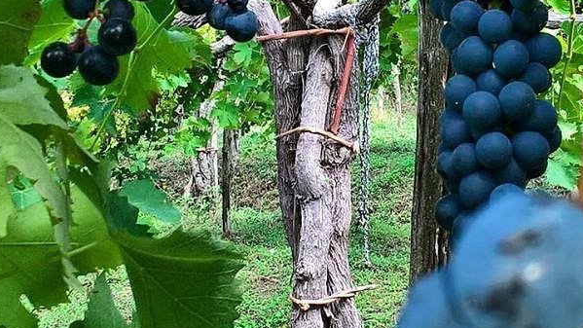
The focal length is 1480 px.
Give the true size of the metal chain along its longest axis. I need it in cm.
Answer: 48 centimetres
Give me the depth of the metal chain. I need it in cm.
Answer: 299 centimetres
